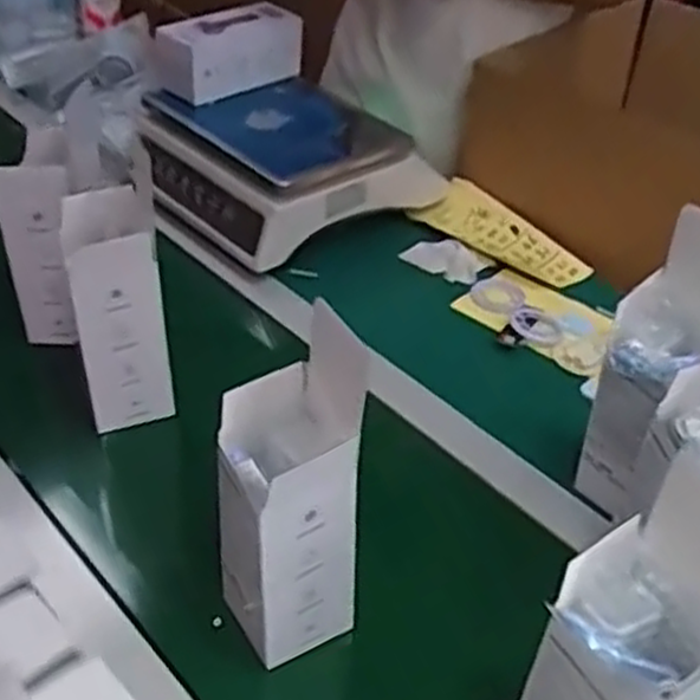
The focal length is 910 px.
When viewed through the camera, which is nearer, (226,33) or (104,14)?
(226,33)

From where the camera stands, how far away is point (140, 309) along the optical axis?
736mm

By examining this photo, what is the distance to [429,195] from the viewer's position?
3.569 feet

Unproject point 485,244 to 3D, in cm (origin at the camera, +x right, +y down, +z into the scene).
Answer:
(15.9, -12.4, 107.7)

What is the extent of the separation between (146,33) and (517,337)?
631mm

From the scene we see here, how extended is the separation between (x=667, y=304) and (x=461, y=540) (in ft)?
0.76

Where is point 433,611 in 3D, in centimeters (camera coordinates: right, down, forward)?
(6.4, 20.3, 70.1)

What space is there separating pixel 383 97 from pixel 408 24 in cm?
14.1

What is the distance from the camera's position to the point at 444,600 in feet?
2.29

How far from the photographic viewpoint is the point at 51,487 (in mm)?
917

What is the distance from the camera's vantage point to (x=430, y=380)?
0.96m

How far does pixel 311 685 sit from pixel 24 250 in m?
0.45

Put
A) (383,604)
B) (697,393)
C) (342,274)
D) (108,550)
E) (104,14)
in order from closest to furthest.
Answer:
(697,393) → (383,604) → (108,550) → (342,274) → (104,14)

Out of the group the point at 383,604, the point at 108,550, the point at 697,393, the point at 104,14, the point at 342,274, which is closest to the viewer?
the point at 697,393

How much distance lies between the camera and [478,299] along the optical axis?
37.71 inches

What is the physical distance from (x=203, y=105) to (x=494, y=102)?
334mm

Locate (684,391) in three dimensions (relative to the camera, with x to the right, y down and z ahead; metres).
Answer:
(0.216, 0.027, 0.595)

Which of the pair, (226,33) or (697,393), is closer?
(697,393)

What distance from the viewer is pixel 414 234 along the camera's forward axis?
3.510 feet

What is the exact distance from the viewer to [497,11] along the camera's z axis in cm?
107.8

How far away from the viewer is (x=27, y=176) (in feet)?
2.53

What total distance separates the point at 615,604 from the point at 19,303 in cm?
60.4

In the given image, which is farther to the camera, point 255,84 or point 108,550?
point 255,84
